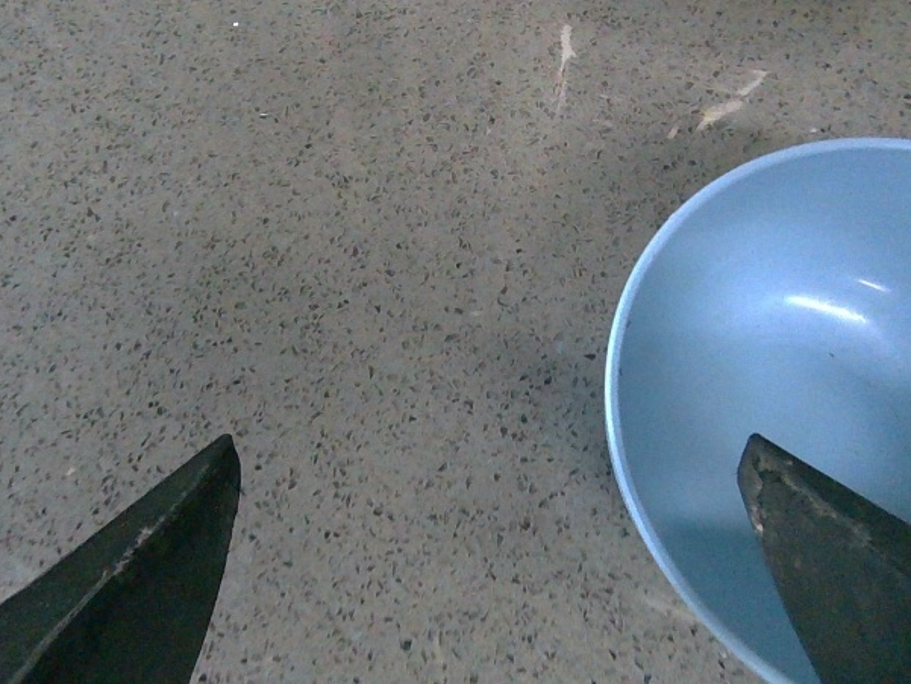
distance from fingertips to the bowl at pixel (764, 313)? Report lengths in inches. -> approx. 5.2 in
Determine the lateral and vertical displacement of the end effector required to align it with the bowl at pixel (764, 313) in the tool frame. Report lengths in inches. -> right: 3.8 in, down: 0.8 in
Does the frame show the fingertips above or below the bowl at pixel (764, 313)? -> below
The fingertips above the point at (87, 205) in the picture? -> no
